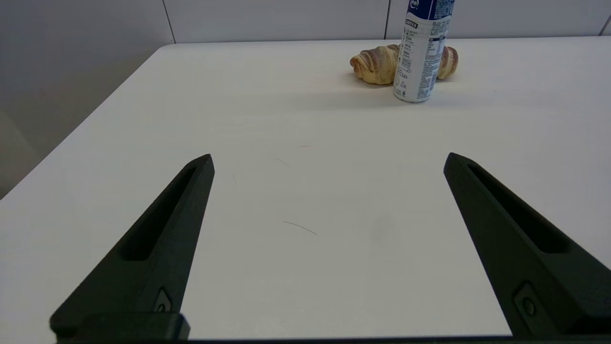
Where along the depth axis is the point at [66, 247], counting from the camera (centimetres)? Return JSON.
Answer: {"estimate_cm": 23.8}
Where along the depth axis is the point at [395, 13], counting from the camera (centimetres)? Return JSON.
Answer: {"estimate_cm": 55.5}
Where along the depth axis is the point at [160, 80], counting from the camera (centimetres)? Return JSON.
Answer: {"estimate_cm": 46.5}
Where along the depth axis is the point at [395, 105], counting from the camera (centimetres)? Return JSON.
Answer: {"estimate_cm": 39.2}
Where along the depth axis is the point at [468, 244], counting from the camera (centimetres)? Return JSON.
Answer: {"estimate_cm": 23.1}
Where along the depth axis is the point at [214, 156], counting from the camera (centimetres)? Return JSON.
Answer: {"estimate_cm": 32.0}
